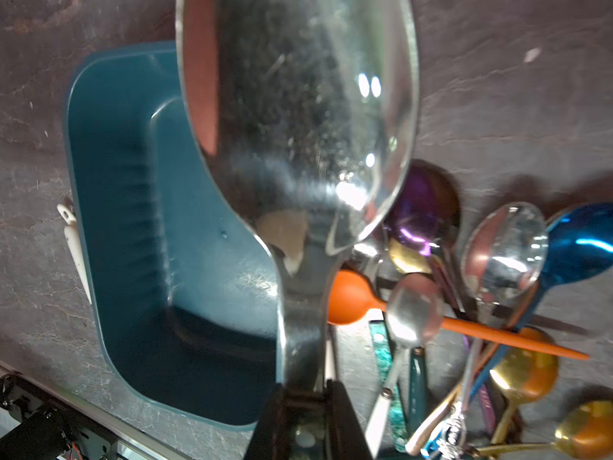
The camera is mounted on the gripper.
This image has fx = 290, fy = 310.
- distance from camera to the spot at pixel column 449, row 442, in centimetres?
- 21.2 cm.
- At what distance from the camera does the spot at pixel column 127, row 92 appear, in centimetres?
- 20.9 cm.
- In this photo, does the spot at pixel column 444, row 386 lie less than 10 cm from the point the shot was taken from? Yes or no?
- No.
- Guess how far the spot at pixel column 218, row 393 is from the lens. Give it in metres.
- 0.248 m.
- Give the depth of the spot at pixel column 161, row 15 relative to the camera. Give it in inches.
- 9.1 in.
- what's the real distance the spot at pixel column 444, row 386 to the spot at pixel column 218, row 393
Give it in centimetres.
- 18.7 cm.
